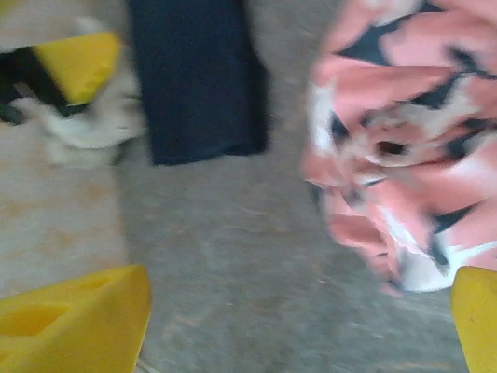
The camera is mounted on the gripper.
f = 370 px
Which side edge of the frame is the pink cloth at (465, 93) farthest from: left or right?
left
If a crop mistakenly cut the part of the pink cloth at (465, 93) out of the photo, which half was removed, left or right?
right
